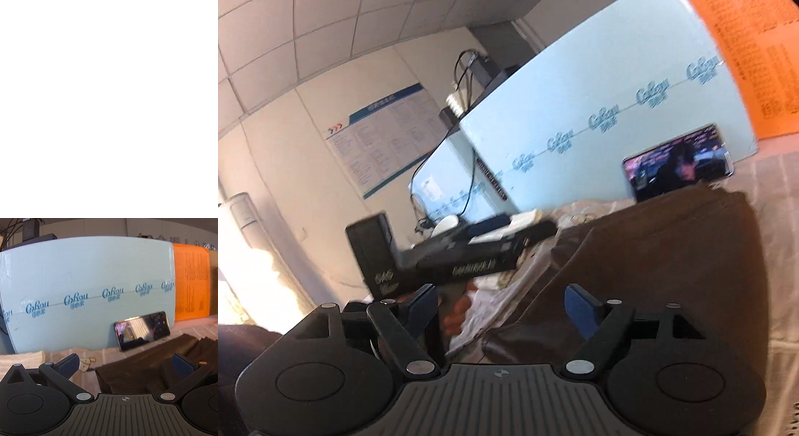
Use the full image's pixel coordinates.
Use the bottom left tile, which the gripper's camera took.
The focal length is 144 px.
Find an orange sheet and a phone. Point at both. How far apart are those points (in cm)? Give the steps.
Orange sheet: pixel (192, 283), depth ≈ 47.5 cm
Phone: pixel (143, 329), depth ≈ 36.2 cm
Offset across the image ≈ 25.2 cm
Depth offset = 47.5 − 36.2 = 11.3 cm
Straight-line distance = √(offset across the image² + depth offset²) = √(25.2² + 11.3²) = 27.6 cm
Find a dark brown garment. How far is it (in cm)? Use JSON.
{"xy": [145, 369], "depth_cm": 22.2}
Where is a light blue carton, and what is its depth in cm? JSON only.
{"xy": [87, 287], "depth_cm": 29.2}
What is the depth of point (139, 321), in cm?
36.2
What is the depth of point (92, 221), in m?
3.152
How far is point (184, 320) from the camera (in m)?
0.510
